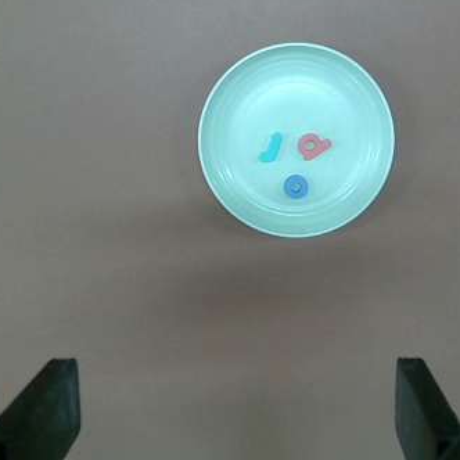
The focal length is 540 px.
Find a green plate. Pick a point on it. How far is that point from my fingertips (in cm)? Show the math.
Where the fingertips would meet: pixel (239, 369), depth ~ 16.4 cm
Green plate: pixel (294, 129), depth ~ 55.9 cm
Ahead = object depth - fingertip depth = 55.9 - 16.4 = 39.5 cm
Right of the fingertips ~ 3.2 cm
Down from the fingertips ~ -10.1 cm
Straight-line distance = sqrt(ahead**2 + right**2 + down**2) = sqrt(39.5**2 + 3.2**2 + (-10.1)**2) = 40.9 cm
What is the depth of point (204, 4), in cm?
54.3
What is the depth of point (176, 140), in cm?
56.4
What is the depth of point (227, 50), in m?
0.551
